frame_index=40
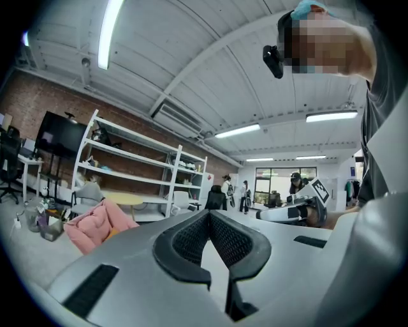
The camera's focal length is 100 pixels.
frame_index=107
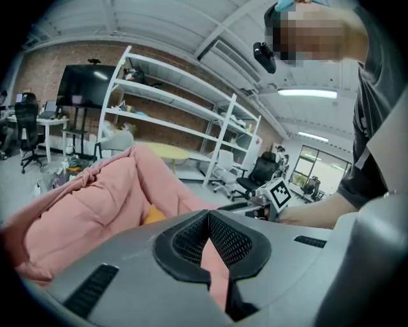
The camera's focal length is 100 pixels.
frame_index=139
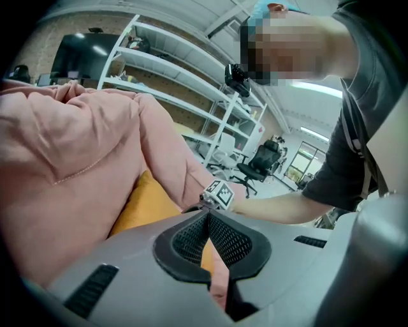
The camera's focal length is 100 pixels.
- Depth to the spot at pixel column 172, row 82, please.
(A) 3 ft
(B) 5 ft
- (B) 5 ft
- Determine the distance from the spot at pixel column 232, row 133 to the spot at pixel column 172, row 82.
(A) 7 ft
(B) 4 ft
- (A) 7 ft
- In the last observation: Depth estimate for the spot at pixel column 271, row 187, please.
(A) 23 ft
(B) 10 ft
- (B) 10 ft
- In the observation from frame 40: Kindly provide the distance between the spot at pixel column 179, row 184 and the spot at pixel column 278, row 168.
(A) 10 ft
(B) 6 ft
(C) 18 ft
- (C) 18 ft
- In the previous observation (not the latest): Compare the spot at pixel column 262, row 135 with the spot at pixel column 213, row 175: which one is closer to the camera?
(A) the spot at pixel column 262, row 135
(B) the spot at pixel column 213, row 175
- (B) the spot at pixel column 213, row 175
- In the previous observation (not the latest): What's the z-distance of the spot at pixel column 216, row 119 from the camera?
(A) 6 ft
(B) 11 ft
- (A) 6 ft
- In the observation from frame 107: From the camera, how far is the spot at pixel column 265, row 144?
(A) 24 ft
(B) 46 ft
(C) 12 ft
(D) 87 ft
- (C) 12 ft
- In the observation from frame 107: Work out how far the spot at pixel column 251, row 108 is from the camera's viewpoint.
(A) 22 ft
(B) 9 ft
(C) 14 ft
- (B) 9 ft
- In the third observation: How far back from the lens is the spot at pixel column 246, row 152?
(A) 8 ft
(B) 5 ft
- (A) 8 ft
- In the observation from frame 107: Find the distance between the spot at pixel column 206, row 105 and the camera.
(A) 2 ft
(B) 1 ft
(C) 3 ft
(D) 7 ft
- (D) 7 ft
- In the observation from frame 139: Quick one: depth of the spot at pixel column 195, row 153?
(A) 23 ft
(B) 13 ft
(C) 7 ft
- (C) 7 ft
